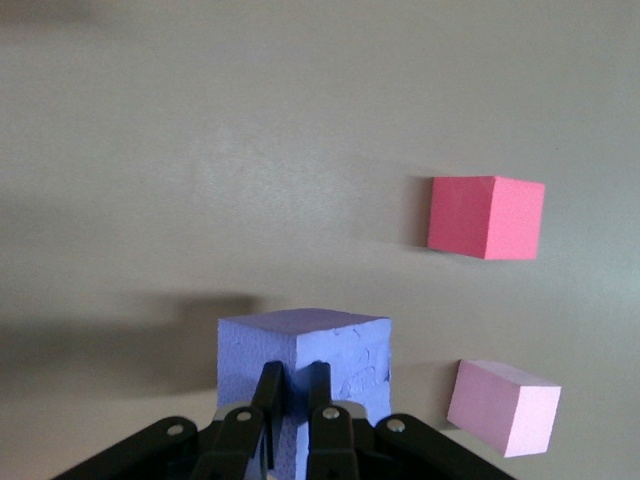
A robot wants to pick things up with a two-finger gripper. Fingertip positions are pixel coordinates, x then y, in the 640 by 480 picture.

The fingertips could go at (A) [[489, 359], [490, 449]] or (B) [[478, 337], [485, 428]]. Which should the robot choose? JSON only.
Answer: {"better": "A", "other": "finger_hits_object"}

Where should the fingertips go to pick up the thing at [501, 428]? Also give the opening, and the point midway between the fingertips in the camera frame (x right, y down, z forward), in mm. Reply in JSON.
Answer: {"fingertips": [[471, 441], [530, 366]], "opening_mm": 90, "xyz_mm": [161, 144, 344]}

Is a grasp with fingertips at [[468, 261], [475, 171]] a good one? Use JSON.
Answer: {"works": true}

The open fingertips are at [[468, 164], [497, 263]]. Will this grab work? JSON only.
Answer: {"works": true}

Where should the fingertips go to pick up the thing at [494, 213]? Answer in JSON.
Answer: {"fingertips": [[474, 264], [488, 171]]}

